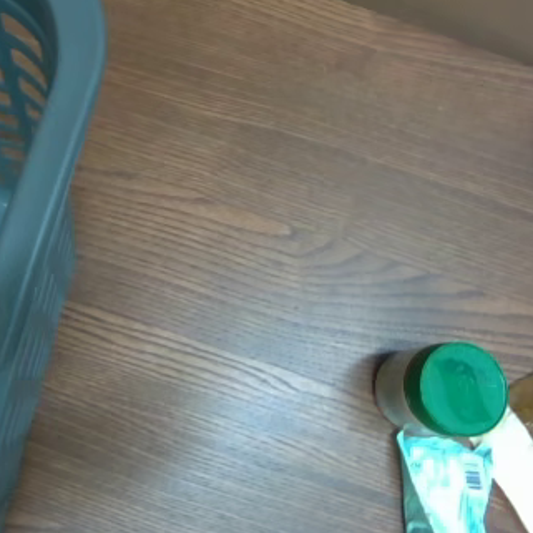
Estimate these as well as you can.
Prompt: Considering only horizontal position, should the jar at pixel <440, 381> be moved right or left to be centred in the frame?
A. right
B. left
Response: B

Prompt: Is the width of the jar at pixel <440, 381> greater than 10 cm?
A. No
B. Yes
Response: A

